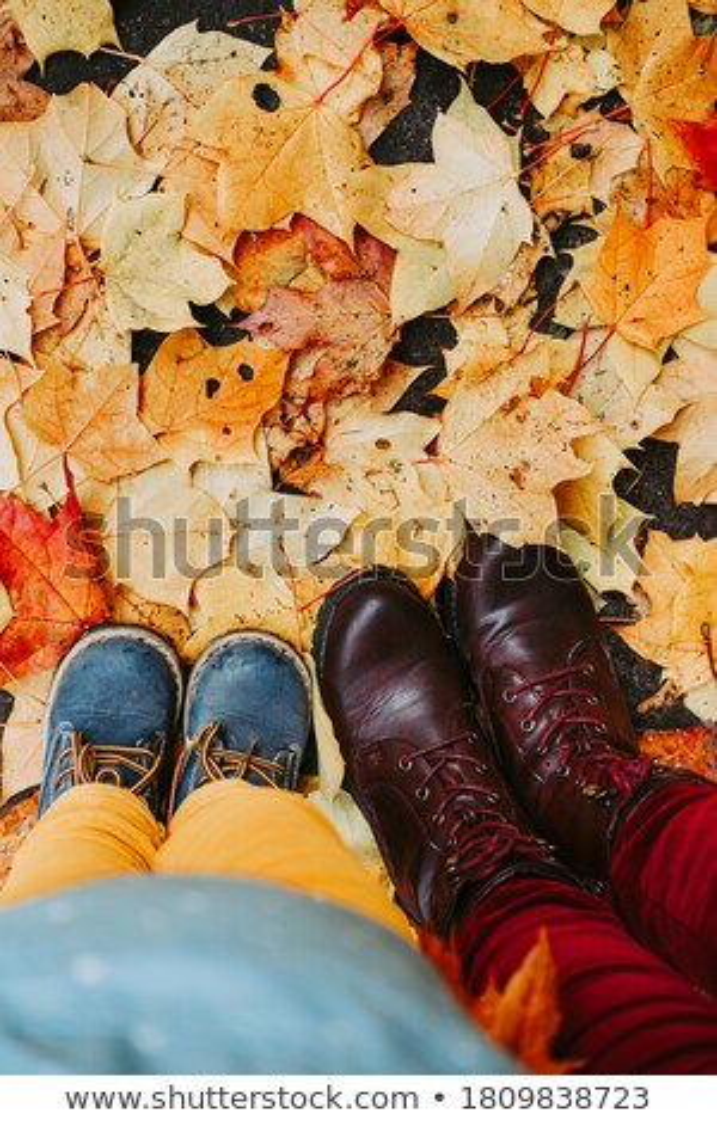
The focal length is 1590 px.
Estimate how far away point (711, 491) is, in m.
1.016
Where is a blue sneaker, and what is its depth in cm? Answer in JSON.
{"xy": [113, 715], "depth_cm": 100.4}
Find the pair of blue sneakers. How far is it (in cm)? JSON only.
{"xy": [163, 713], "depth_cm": 101.5}
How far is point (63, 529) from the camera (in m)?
0.989
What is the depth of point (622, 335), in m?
0.982
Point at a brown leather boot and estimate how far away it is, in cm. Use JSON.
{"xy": [419, 749], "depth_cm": 99.0}
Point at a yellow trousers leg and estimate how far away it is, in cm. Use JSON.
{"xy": [271, 847], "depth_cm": 73.8}
